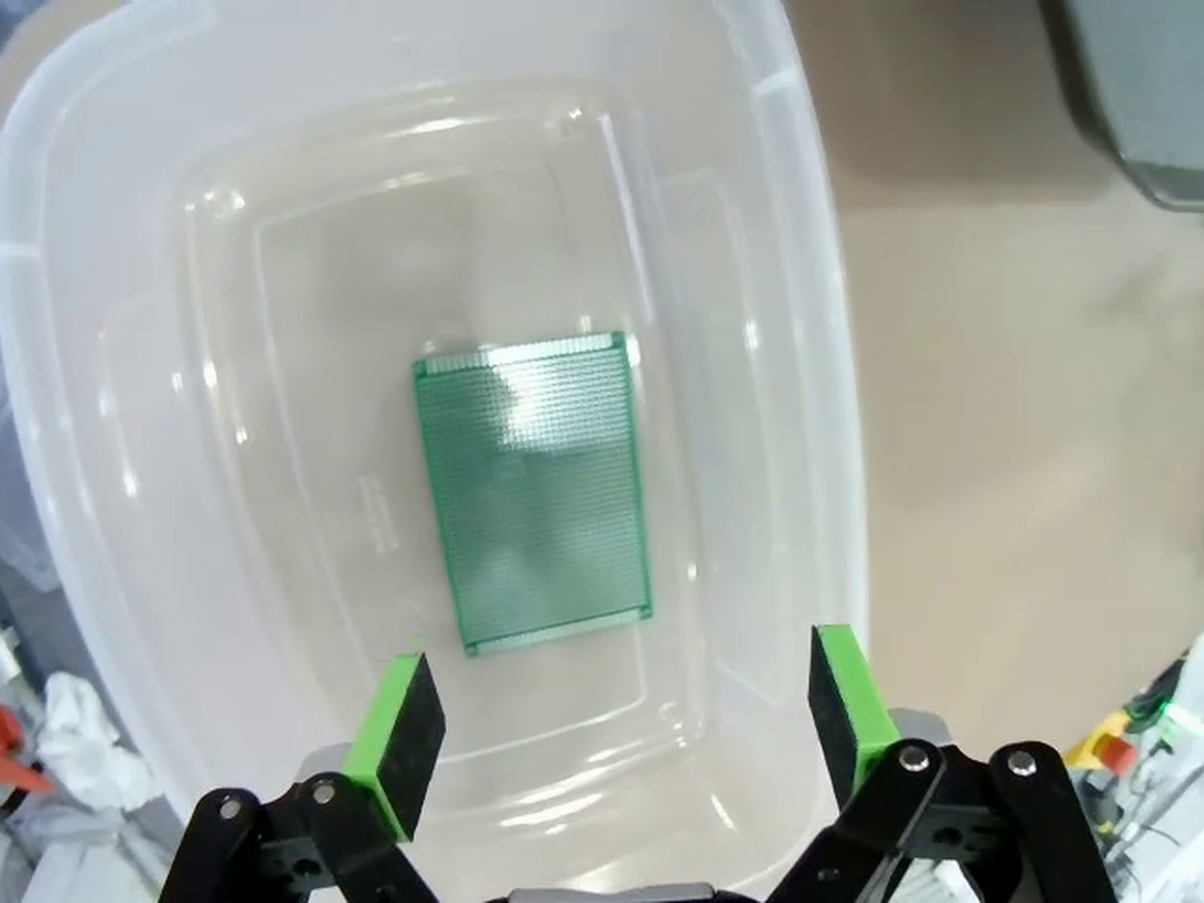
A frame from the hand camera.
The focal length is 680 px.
From where the picture was taken, the PCB is about 0.266 m away.
From the image, the width of the PCB is estimated at 0.082 m.
The actual length of the PCB is close to 0.120 m.
